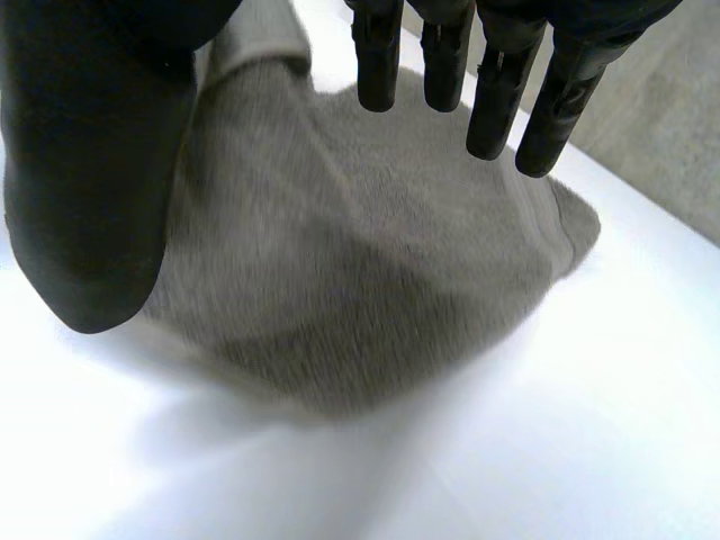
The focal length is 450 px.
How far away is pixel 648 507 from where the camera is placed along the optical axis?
21.8 centimetres

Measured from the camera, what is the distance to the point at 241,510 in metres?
0.160

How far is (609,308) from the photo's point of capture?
0.326 m

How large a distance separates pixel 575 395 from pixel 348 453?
0.465 ft

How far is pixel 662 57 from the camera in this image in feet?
1.754

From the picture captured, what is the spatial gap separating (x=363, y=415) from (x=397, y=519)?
4.5 centimetres

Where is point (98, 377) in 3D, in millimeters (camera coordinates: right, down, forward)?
(-104, 45, 177)

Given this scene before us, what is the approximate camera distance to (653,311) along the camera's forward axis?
352 millimetres

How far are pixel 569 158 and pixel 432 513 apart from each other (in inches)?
20.89

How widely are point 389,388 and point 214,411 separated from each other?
0.082 meters

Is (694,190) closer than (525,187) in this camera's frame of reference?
No

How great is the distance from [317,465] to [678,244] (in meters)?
0.496

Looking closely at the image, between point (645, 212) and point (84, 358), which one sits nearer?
point (84, 358)

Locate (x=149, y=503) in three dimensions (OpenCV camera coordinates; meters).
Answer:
(-0.072, 0.083, 0.153)

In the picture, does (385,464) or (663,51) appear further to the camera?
(663,51)

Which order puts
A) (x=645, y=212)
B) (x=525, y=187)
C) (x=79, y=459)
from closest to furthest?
1. (x=79, y=459)
2. (x=525, y=187)
3. (x=645, y=212)

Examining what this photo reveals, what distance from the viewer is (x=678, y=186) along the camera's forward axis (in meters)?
0.551

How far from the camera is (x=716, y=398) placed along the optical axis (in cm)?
29.9

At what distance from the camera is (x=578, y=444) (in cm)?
22.8

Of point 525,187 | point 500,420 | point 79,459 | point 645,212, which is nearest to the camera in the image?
point 79,459

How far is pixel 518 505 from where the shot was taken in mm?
197

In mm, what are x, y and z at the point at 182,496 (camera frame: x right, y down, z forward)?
(-62, 83, 157)

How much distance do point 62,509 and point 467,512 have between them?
0.499 ft
